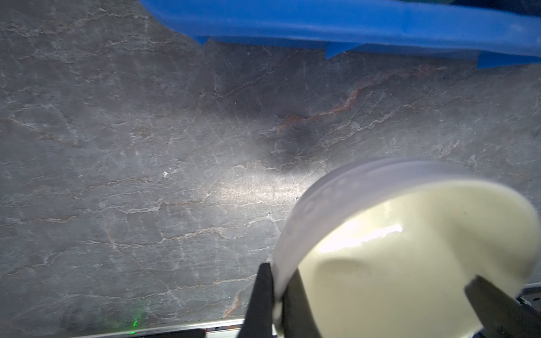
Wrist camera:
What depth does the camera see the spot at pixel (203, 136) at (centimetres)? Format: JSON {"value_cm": 17.8}
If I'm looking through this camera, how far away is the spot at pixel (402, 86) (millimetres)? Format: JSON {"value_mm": 188}
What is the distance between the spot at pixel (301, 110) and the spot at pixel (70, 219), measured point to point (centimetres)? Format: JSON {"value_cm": 24.6}
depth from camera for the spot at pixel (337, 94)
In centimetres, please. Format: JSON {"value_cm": 18.2}
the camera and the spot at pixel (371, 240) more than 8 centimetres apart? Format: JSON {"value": true}
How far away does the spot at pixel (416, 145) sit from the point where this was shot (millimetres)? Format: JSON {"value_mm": 211}
